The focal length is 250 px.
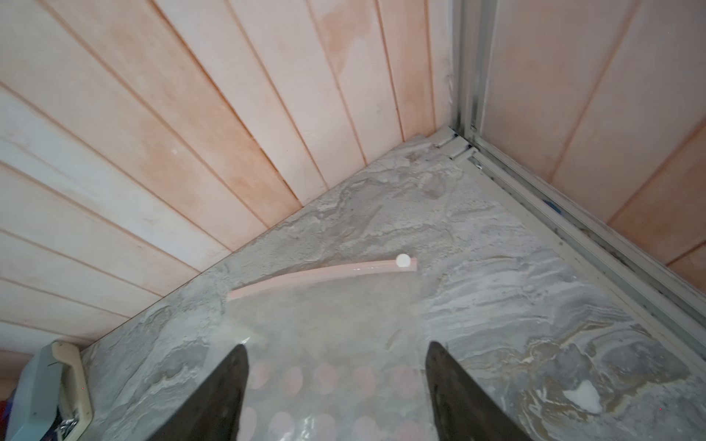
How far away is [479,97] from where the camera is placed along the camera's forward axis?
31.2cm

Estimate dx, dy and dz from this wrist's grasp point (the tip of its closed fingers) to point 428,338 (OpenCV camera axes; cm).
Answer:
(8.8, 6.1, 14.8)

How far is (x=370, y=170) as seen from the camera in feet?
1.216

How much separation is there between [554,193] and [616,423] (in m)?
0.201

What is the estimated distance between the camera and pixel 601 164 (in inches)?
9.04

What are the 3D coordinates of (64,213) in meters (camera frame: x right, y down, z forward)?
(-0.312, -0.004, 0.280)

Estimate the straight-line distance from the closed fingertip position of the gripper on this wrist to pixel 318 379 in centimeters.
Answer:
19.9

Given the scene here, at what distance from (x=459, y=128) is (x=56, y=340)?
0.700m

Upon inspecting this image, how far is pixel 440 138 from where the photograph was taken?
14.49 inches

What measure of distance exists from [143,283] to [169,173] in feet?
0.650

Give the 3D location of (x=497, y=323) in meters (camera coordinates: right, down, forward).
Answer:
(0.149, 0.092, 0.230)

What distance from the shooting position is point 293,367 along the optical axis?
27.6cm

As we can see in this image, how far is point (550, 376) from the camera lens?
0.654ft

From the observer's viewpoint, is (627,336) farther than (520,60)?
No

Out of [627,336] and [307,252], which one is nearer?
[627,336]

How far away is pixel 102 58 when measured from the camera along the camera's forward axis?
0.683 ft

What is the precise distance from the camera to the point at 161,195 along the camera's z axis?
30.0 centimetres

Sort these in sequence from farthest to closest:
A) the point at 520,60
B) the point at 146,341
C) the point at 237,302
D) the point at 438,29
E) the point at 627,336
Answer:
1. the point at 146,341
2. the point at 237,302
3. the point at 438,29
4. the point at 520,60
5. the point at 627,336

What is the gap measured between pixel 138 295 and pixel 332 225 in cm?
32.8

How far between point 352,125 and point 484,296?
235 mm

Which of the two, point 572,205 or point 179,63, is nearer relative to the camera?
point 179,63

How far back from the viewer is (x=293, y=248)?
363 millimetres

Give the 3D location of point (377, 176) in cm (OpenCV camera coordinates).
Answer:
(5.8, -5.8, 37.5)

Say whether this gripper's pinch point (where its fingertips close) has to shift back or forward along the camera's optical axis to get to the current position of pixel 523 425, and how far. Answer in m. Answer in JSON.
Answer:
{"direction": "forward", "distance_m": 0.096}

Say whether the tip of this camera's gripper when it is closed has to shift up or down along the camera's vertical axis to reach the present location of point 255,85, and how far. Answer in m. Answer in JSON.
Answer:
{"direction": "up", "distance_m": 0.179}

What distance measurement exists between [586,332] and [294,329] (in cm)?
27.8

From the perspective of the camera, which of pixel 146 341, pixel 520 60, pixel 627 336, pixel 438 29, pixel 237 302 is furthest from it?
pixel 146 341
